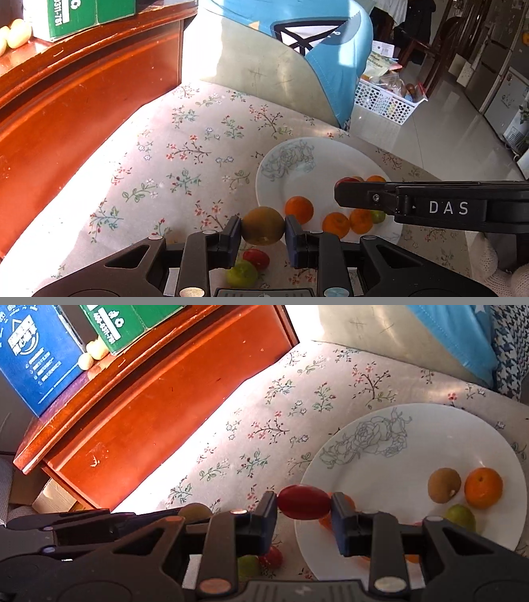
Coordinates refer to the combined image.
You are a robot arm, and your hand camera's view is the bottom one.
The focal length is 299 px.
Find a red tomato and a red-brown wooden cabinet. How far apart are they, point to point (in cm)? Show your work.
Red tomato: pixel (303, 502), depth ≈ 13.6 cm
Red-brown wooden cabinet: pixel (166, 384), depth ≈ 38.8 cm
Offset across the image ≈ 21.4 cm
Depth offset = 38.8 - 13.6 = 25.2 cm
Total distance = √(offset across the image² + depth offset²) = √(21.4² + 25.2²) = 33.1 cm
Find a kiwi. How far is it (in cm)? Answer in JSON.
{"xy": [444, 484], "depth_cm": 21.2}
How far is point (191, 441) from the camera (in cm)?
42.5
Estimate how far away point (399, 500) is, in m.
0.24
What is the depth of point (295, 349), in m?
0.48
